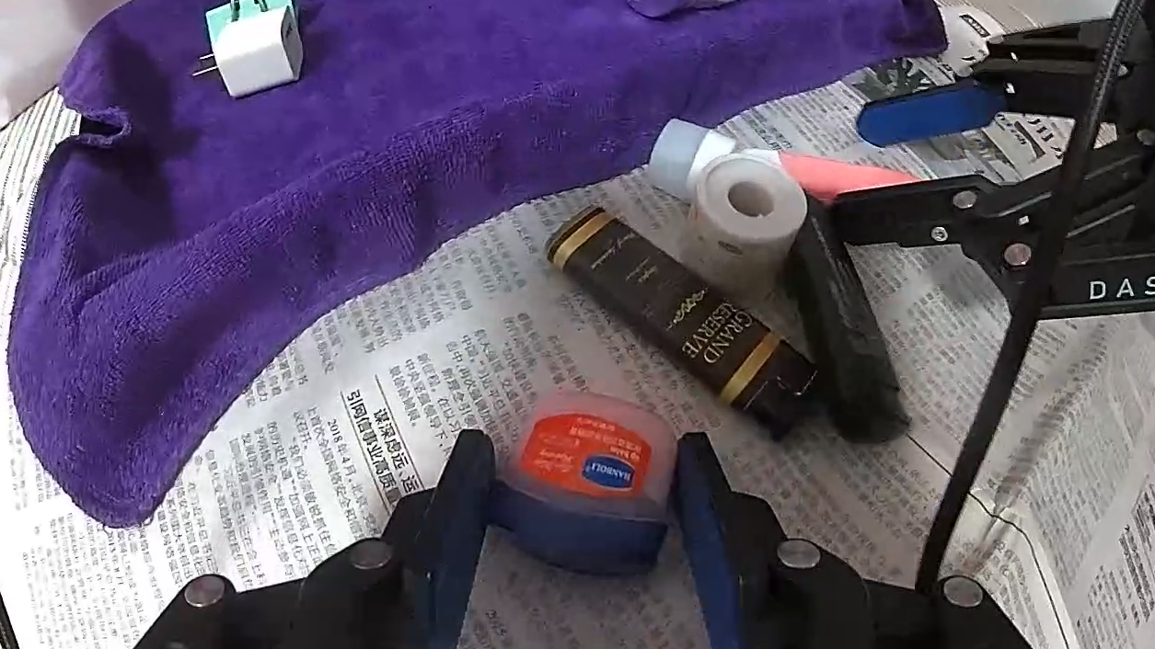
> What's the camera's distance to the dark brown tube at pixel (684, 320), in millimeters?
Approx. 136 mm
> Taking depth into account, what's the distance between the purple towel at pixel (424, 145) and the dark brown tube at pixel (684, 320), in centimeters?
Approx. 8 cm
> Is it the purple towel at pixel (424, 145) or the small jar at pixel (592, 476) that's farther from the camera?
The purple towel
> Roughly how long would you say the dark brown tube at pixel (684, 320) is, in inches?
Approx. 3 in
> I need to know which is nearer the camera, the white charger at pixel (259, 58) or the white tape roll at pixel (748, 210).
The white tape roll
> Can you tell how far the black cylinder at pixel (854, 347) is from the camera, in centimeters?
Approx. 13 cm
